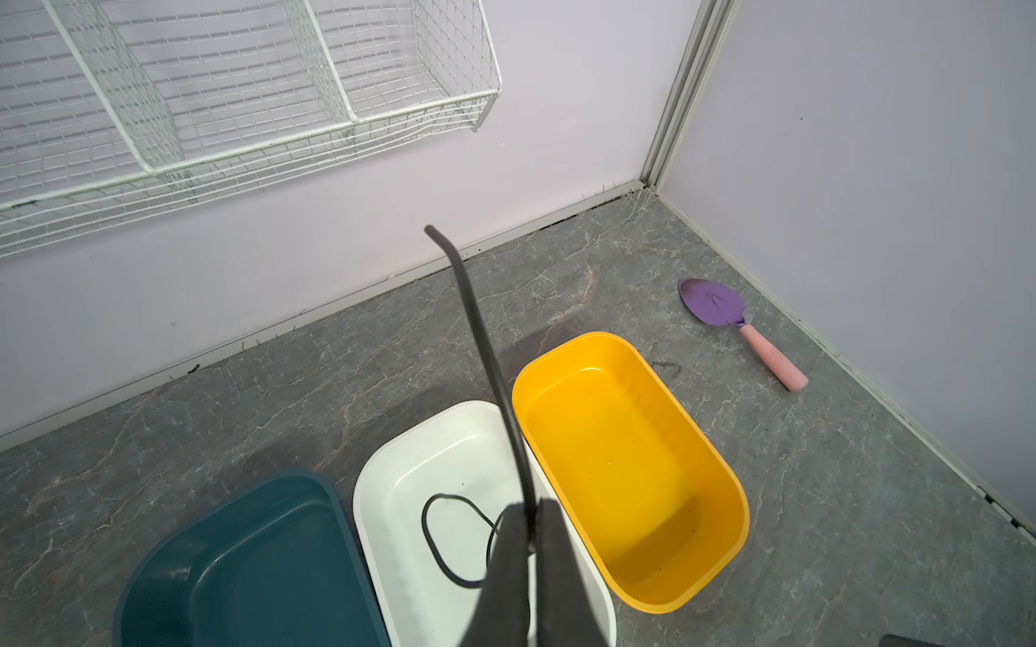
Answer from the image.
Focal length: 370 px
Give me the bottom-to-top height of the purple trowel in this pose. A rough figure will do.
It's 3 centimetres tall.
